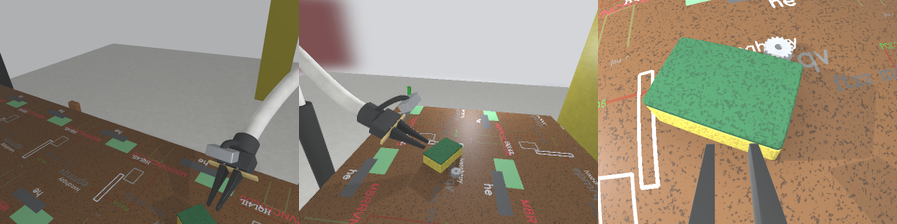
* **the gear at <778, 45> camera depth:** 0.192 m
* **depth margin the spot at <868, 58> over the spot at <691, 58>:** 0.044 m
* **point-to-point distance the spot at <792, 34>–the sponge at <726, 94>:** 0.116 m
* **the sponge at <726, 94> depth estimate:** 0.141 m
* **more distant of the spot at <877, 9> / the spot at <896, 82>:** the spot at <877, 9>
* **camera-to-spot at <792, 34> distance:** 0.212 m
